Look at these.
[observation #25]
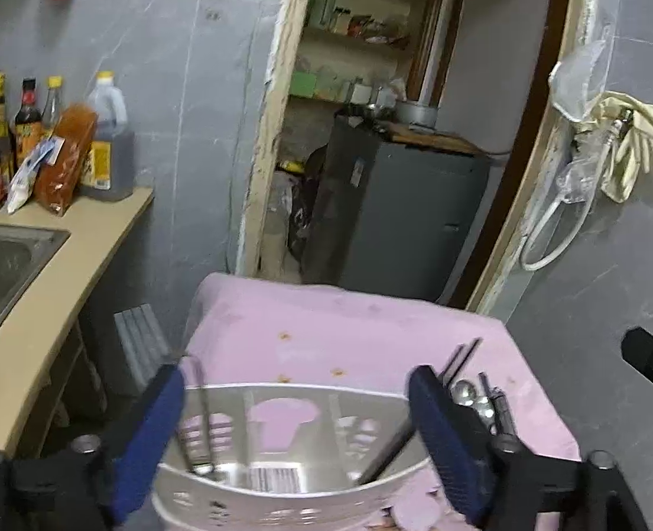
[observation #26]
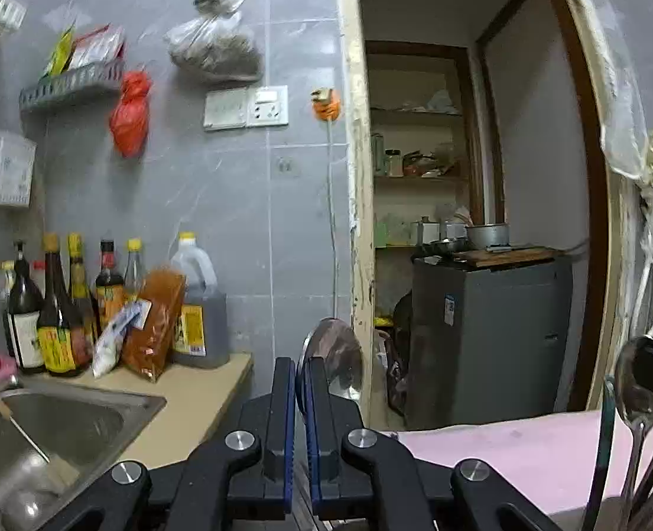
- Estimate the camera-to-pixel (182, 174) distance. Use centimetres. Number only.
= 67.8
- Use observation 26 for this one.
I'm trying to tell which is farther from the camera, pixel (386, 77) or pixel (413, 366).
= pixel (386, 77)
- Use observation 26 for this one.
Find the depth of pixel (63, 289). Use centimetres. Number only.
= 53.0
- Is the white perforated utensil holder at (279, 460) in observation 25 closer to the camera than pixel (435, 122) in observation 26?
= Yep
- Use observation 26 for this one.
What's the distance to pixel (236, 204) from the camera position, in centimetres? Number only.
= 68.6
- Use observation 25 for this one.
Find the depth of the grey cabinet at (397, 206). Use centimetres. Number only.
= 120.8
